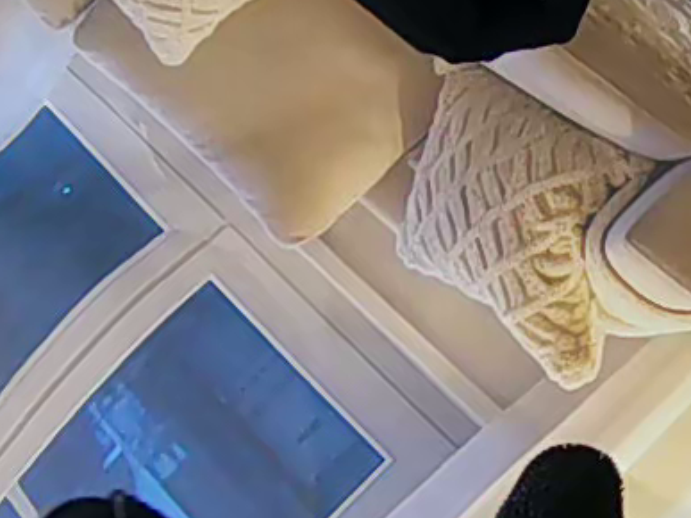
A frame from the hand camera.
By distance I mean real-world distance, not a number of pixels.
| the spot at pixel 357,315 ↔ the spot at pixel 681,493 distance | 11.0 inches |
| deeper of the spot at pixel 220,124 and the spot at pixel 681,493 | The spot at pixel 220,124 |
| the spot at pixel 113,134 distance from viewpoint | 36.4 inches |
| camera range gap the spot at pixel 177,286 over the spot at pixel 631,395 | 9.2 inches |
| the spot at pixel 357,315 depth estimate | 28.7 inches |
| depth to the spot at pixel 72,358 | 33.0 inches |
